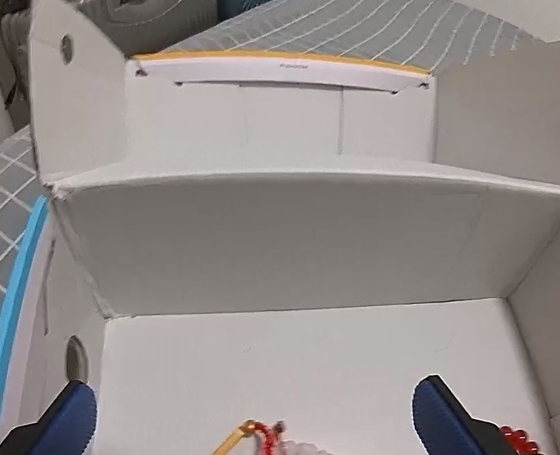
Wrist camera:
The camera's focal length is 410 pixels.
What's the depth to the point at 492,157?
34 cm

Tell me which of the point at 518,343 and the point at 398,114 is more distant from the lens.
the point at 398,114

How far is the point at 225,108 from me, looking through this camera?
40 cm

At what distance from the camera does the point at 497,70 appear?
32 cm

Estimate the camera's range to the point at 182,436.
21 cm

